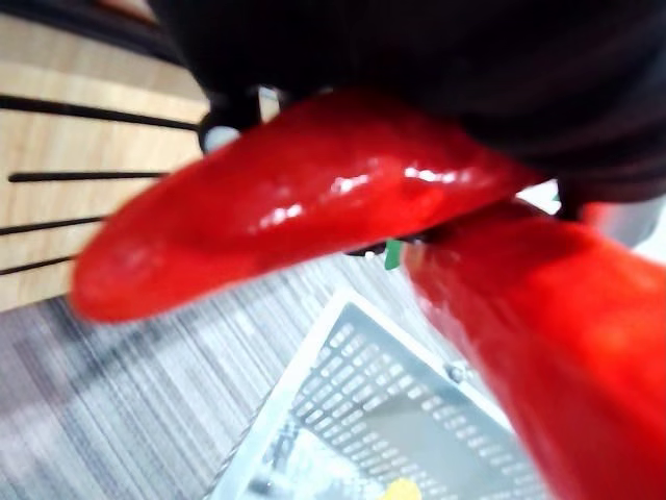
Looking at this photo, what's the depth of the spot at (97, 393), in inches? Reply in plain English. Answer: Looks like 16.8 inches.
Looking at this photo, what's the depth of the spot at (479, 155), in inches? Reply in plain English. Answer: Looks like 2.5 inches.
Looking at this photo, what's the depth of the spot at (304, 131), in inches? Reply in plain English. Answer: Looks like 2.5 inches.
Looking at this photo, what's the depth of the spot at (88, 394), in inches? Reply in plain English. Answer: Looks like 16.6 inches.
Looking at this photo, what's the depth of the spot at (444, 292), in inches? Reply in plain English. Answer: Looks like 3.6 inches.
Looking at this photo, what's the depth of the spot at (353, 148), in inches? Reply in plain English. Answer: Looks like 2.5 inches.
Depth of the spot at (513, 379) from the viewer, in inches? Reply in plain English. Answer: It's 2.7 inches away.
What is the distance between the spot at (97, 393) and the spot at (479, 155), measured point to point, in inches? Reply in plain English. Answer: My estimate is 21.7 inches.
